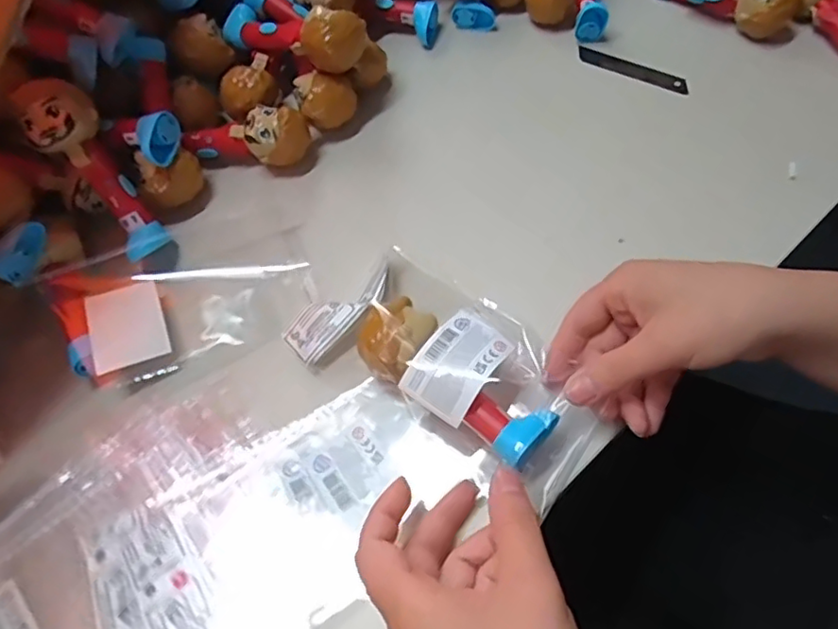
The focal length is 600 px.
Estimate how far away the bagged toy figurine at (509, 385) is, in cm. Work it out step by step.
Opposite edges: (386, 255), (589, 462)
Physical size ≈ 16.7 cm
Size in pixels = √((589 − 386)² + (462 − 255)²) = 290 px
Distance from the camera = focal length × physical size / size in pixels = 600 × 16.7 / 290 = 34.6 cm
